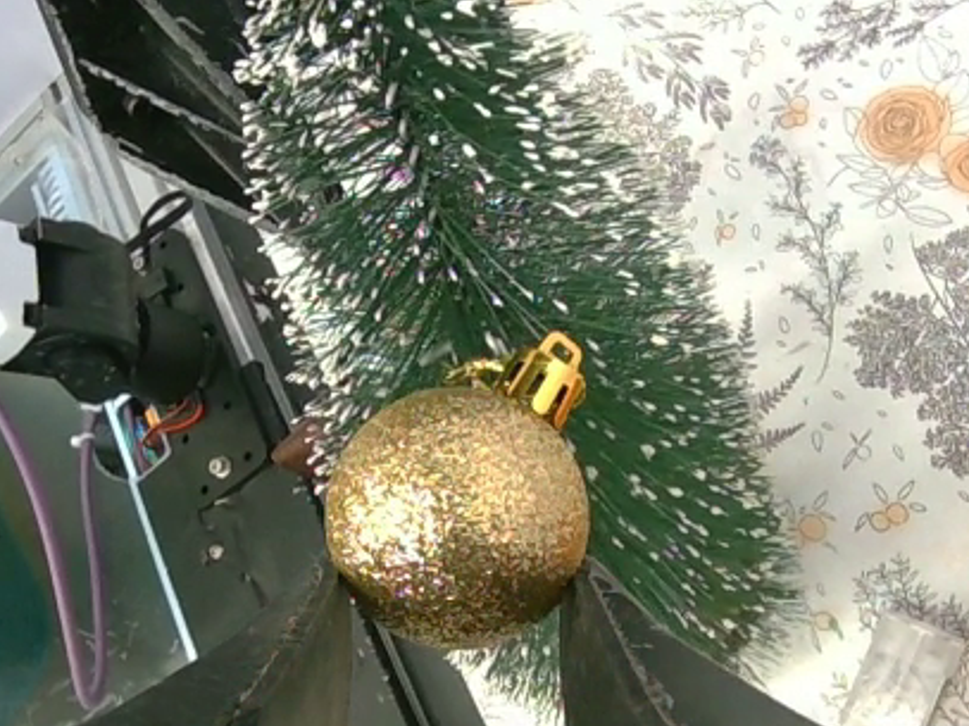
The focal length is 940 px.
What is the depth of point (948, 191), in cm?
42.9
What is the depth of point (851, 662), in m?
0.418
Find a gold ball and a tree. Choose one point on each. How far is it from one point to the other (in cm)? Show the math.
Gold ball: at (458, 515), depth ≈ 11.9 cm
Tree: at (477, 189), depth ≈ 16.1 cm
Difference across the image ≈ 5.4 cm
Depth difference = 16.1 - 11.9 = 4.2 cm
Total distance = √(difference across the image² + depth difference²) = √(5.4² + 4.2²) = 6.8 cm
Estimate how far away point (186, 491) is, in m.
0.615
